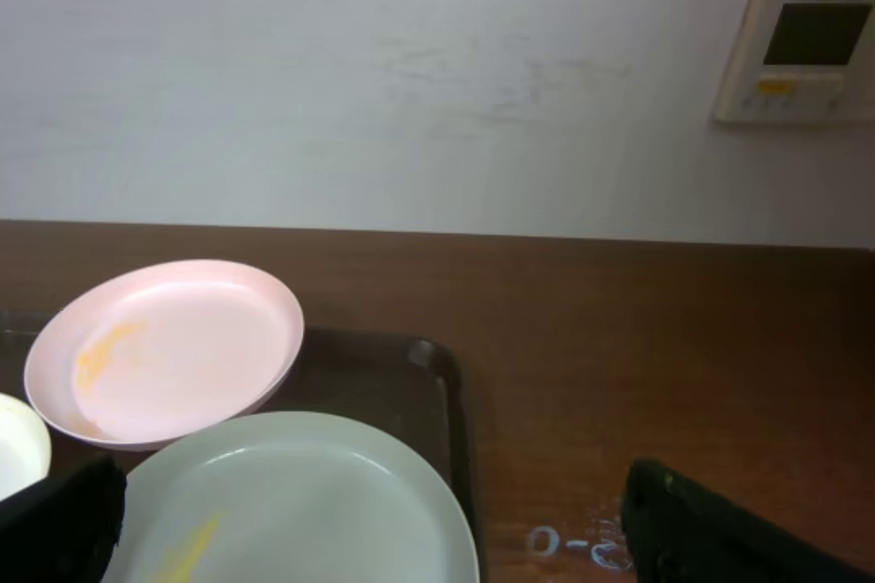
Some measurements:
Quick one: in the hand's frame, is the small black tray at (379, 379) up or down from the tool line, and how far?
15.1 cm down

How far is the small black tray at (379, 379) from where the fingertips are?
29.6 cm

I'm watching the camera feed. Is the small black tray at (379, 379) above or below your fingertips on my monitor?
above

